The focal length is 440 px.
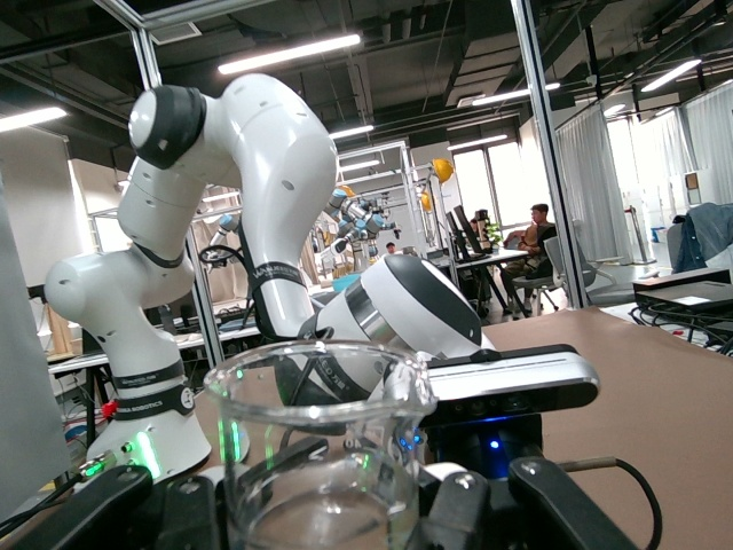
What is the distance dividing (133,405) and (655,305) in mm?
1178

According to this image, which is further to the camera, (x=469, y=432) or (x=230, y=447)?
(x=469, y=432)

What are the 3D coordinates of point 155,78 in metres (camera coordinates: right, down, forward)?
(-0.683, -0.633, 1.402)

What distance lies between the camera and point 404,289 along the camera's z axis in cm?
30.8

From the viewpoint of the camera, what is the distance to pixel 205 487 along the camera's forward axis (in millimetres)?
107

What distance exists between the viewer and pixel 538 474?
10.1 centimetres

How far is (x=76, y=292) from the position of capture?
0.638 meters

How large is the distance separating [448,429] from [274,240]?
246 mm

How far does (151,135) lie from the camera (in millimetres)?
533

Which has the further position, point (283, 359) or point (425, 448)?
point (425, 448)

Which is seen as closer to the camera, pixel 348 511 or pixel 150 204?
pixel 348 511

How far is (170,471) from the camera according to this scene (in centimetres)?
72.3

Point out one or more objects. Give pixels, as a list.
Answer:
- beaker [322, 448]

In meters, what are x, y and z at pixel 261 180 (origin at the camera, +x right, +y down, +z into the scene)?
(-0.103, -0.093, 0.426)

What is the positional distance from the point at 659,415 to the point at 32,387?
1748 mm

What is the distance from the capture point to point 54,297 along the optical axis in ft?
2.072

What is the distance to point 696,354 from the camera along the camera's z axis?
811mm

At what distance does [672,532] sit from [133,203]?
0.759 metres
